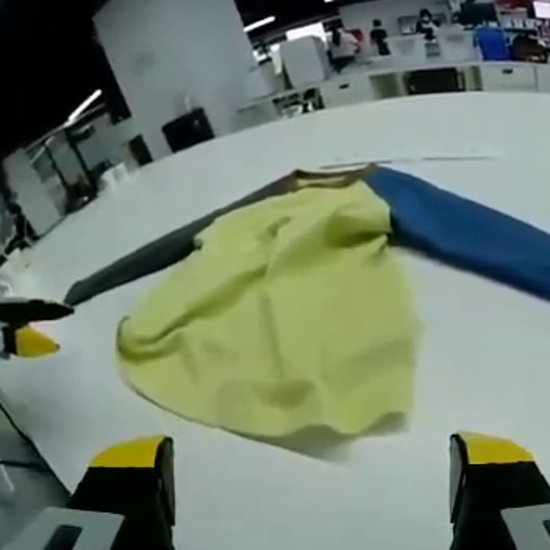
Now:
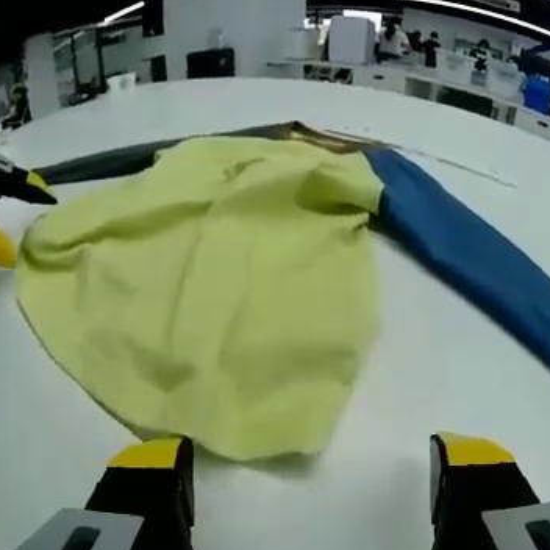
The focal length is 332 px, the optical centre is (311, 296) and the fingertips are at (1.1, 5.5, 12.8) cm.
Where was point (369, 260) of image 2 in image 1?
[398, 271]
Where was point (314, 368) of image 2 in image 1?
[386, 362]
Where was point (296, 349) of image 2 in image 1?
[366, 353]
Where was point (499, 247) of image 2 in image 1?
[494, 222]
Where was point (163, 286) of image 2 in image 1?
[257, 341]
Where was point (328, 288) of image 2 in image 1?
[376, 303]
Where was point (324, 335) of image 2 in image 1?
[384, 337]
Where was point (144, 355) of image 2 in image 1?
[265, 391]
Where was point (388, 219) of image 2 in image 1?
[402, 234]
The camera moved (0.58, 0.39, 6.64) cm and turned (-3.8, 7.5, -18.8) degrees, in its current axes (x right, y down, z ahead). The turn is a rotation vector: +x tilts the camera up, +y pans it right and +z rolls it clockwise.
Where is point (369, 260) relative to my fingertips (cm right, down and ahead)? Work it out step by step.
In image 1: (398, 271)
Lens distortion: too large to triangulate
Depth ≈ 21.3 cm
Right of the camera = (x − centre x) × depth / focal length = (369 − 311) × 21.3 / 332 = 3.7 cm
Down from the camera = (y − centre y) × depth / focal length = (260 − 296) × 21.3 / 332 = -2.3 cm
From the fingertips = (right, down, depth) − fingertips = (3.7, -2.3, 21.3) − (1.1, 5.5, 12.8) = (2.6, -7.8, 8.5) cm
If I closed now, would that point be between the fingertips? no
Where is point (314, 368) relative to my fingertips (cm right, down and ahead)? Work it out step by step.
In image 1: (386, 362)
Lens distortion: too large to triangulate
Depth ≈ 15.1 cm
Right of the camera = (x − centre x) × depth / focal length = (314 − 311) × 15.1 / 332 = 0.1 cm
Down from the camera = (y − centre y) × depth / focal length = (368 − 296) × 15.1 / 332 = 3.3 cm
From the fingertips = (right, down, depth) − fingertips = (0.1, 3.3, 15.1) − (1.1, 5.5, 12.8) = (-1.0, -2.2, 2.3) cm
If I closed now, would that point be between the fingertips? no
